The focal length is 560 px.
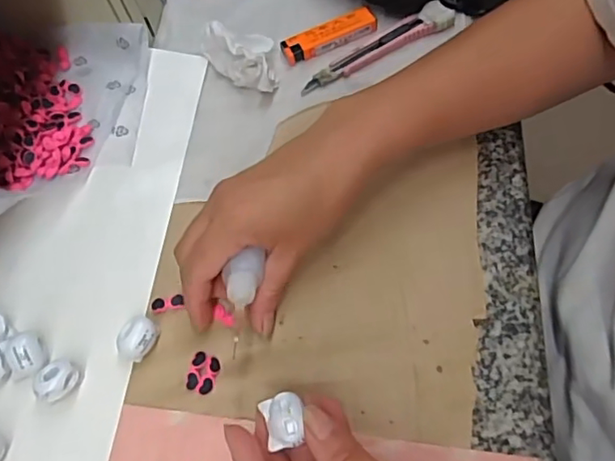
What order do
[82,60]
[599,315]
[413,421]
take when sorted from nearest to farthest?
1. [413,421]
2. [599,315]
3. [82,60]

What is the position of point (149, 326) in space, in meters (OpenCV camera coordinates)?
(-0.099, 0.059, 0.353)

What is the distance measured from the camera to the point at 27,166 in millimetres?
401

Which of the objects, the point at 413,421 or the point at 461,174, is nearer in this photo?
the point at 413,421

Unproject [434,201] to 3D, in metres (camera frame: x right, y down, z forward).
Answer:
(0.087, -0.020, 0.386)

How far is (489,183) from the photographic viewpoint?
390 millimetres

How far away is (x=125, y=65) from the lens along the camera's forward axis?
0.435 m

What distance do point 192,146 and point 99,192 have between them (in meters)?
0.075

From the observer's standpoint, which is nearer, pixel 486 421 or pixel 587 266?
pixel 486 421

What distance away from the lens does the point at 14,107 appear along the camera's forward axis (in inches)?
16.38

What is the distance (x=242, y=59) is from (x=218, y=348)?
216 mm

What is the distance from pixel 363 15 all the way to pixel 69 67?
246 mm

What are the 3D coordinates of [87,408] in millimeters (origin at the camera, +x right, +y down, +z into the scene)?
(-134, 108, 347)

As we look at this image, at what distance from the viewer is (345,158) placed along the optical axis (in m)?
0.324

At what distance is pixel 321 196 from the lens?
1.074 feet

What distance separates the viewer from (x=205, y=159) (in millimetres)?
416

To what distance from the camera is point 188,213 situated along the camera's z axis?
0.403 m

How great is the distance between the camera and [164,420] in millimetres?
343

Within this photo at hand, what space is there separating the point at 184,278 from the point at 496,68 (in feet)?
0.755

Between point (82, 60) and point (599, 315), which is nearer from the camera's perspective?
point (599, 315)

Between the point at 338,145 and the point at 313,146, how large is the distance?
0.053 feet

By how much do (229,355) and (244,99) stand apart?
0.200 m

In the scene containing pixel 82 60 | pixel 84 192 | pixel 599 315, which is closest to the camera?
pixel 599 315
